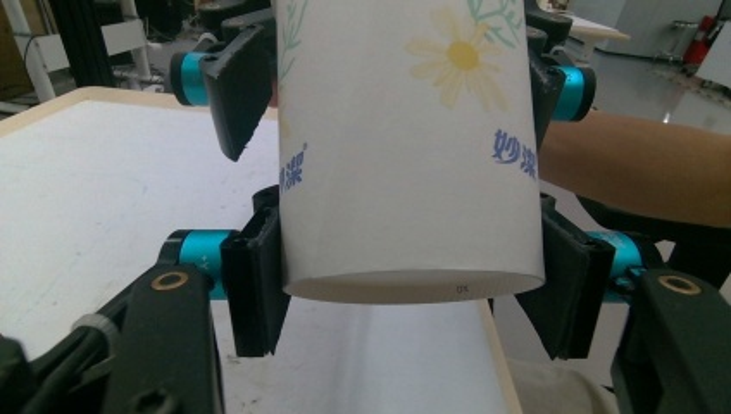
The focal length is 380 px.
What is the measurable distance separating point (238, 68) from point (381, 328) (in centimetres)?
19.6

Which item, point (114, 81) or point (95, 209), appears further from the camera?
point (114, 81)

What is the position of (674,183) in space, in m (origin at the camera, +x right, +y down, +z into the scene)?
(0.243, -0.018, 0.291)

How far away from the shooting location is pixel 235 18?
0.12 m

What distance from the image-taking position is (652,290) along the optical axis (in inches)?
2.42

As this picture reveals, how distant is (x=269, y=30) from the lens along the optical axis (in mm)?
124

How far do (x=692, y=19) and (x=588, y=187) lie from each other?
5830mm

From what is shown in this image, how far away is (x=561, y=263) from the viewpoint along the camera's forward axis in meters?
0.07

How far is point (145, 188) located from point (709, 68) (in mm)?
5463

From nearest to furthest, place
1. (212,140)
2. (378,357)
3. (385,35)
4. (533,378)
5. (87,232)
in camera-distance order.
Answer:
(385,35) → (378,357) → (87,232) → (533,378) → (212,140)

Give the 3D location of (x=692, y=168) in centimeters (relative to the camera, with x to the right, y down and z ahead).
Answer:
(25.2, -3.0, 28.7)

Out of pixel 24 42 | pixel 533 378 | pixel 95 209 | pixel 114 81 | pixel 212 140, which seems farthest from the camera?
pixel 24 42

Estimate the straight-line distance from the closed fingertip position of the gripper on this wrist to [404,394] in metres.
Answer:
0.14

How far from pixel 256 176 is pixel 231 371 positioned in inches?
9.00

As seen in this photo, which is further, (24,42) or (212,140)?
(24,42)

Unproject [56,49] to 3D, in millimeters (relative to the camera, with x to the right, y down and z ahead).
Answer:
(-1418, -722, 1700)

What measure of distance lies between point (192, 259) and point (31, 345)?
230mm

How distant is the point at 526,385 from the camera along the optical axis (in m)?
0.37

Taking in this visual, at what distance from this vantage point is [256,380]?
214 mm

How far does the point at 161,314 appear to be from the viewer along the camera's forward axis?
0.06 metres

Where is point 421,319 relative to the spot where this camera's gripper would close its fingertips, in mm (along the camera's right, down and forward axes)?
(30, 72, 150)

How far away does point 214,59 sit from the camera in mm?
106

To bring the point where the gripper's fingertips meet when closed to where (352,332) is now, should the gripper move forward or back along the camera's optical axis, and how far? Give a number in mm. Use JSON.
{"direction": "forward", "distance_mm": 136}

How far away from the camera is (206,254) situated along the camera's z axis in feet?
0.23

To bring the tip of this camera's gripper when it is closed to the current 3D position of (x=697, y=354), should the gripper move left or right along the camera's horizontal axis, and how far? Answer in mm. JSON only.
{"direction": "right", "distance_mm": 35}

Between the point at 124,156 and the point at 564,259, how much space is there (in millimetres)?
462

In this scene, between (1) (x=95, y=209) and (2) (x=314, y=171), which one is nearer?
(2) (x=314, y=171)
